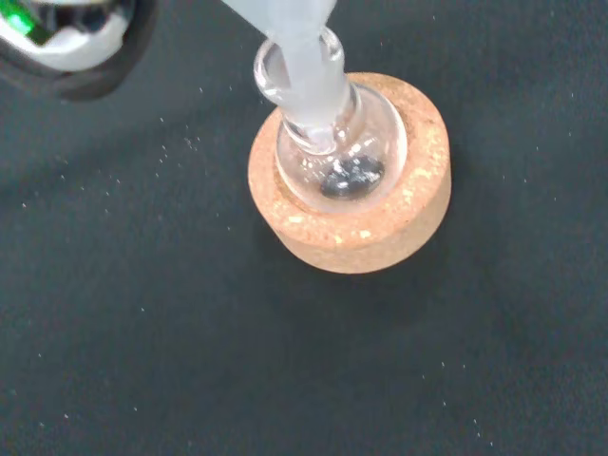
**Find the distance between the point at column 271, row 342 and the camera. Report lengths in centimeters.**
23.0 cm

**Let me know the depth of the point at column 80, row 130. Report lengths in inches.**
12.1 in

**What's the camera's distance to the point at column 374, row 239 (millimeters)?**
209 mm

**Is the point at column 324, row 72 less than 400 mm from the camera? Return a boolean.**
True

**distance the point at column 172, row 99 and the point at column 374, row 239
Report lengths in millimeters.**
149 mm

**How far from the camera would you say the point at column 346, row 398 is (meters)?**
0.213 m

